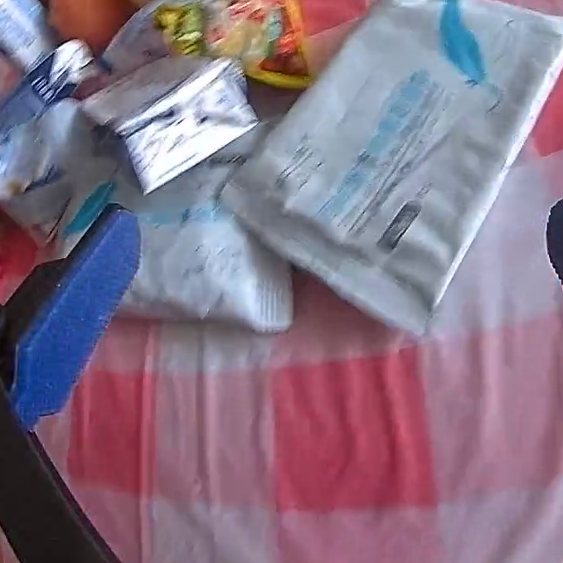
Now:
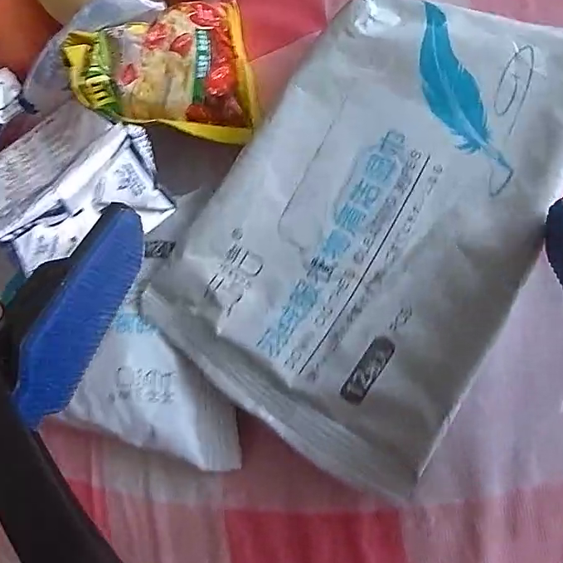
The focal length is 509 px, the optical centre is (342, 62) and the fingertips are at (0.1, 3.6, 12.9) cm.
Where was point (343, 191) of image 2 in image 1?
[384, 108]
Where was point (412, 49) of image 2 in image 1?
[435, 18]
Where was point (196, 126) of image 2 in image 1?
[267, 75]
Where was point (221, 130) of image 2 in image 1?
[287, 78]
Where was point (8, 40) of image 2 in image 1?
[85, 15]
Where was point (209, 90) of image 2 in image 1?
[280, 49]
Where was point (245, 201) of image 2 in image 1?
[313, 114]
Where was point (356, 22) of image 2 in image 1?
out of view
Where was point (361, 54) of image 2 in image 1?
[400, 19]
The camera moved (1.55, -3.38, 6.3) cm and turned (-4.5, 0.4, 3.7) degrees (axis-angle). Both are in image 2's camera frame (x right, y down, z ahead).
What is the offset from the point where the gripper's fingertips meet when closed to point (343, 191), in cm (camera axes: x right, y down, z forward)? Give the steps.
Match in image 1: (384, 108)
Lens distortion: small
Corrected for the turn = (384, 108) rotated by (4.5, -0.4, -3.7) degrees = (382, 65)
Shift in y = 65 - 191 = -126 px
Pixels from centre = 65 - 62 = 3 px
Depth = (focal length · move down - pixels from centre · move ahead) / shift = (509 · (-3.38) - 3 · 6.3) / (-126) = (-1720.42 - 18.9) / (-126) = -1739.32 / (-126) = 13.8 cm
Right of the camera = (x - centre x) · depth / focal length = (343 - 342) · 13.8 / 509 = 0.0 cm
Down from the camera = (y - centre y) · depth / focal length = (191 - 62) · 13.8 / 509 = 3.5 cm
Offset = (right, down, depth) - fingertips = (0.0, 3.5, 13.8) - (0.1, 3.6, 12.9) = (-0.1, -0.1, 0.9) cm
Between the fingers? maybe
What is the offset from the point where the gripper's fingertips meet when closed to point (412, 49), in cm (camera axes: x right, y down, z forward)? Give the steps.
Match in image 1: (435, 18)
Lens distortion: small
Corrected for the turn = (435, 18) rotated by (4.5, -0.4, -3.7) degrees = (428, -28)
Shift in y = -28 - 49 = -77 px
Pixels from centre = -28 - 62 = -90 px
Depth = (focal length · move down - pixels from centre · move ahead) / shift = (509 · (-3.38) - (-90) · 6.3) / (-77) = (-1720.42 - (-567)) / (-77) = -1153.42 / (-77) = 15.0 cm
Right of the camera = (x - centre x) · depth / focal length = (412 - 342) · 15.0 / 509 = 2.1 cm
Down from the camera = (y - centre y) · depth / focal length = (49 - 62) · 15.0 / 509 = -0.4 cm
Offset = (right, down, depth) - fingertips = (2.1, -0.4, 15.0) - (0.1, 3.6, 12.9) = (2.0, -4.0, 2.1) cm
Between the fingers? no
